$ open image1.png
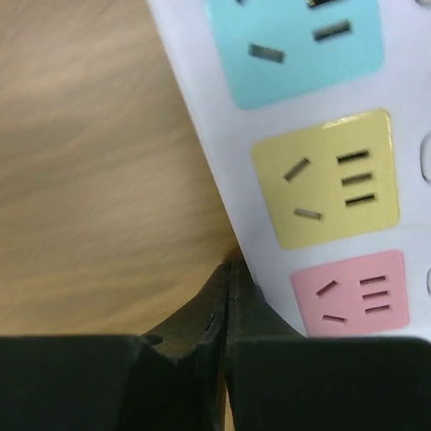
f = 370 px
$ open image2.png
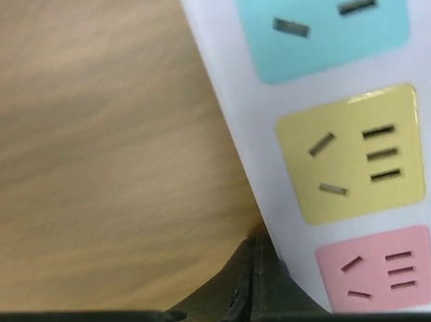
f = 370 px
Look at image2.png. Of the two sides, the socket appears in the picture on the right.
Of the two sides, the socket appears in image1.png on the right.
